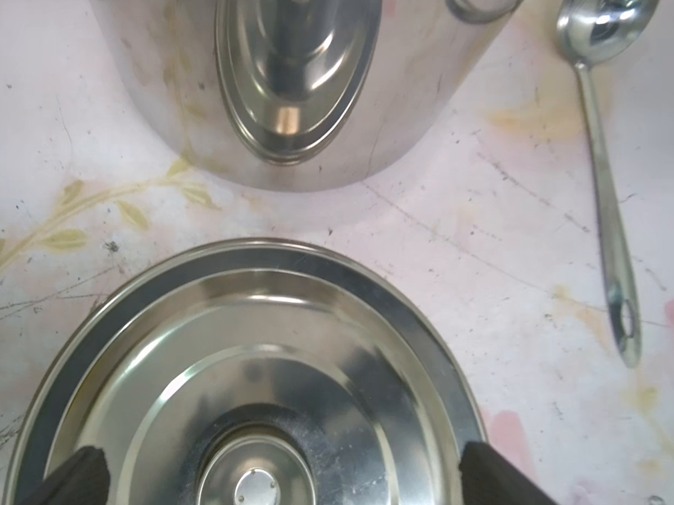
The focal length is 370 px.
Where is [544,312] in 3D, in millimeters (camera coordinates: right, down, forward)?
(135, 37, 270)

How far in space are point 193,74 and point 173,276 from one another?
0.113 metres

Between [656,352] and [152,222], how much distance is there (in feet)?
1.118

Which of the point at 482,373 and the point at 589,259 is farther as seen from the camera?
the point at 589,259

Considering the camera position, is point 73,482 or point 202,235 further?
point 202,235

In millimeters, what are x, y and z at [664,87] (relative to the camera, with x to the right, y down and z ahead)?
(266, -128, 353)

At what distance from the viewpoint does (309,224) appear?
0.250m

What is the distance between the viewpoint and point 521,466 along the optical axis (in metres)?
0.238

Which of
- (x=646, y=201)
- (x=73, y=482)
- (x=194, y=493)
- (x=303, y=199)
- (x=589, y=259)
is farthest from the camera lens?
(x=646, y=201)

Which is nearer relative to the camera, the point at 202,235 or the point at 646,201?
the point at 202,235

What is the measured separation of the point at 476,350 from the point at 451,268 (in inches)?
2.01

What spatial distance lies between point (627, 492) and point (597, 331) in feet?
0.290

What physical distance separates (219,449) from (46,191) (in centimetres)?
18.6

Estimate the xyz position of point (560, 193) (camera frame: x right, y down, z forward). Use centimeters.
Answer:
(16.0, -4.0, 30.0)

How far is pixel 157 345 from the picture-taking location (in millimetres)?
204

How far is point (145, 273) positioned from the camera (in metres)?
0.215

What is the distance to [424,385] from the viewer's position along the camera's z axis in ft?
0.760

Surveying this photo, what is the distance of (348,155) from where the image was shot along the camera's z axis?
222 millimetres

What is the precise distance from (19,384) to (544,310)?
0.326 meters

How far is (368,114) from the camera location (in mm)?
189

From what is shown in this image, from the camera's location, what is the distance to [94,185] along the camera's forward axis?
0.224 meters

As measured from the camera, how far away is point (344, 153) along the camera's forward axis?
0.718 feet

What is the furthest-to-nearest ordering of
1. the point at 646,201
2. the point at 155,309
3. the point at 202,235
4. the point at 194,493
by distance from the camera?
1. the point at 646,201
2. the point at 202,235
3. the point at 155,309
4. the point at 194,493
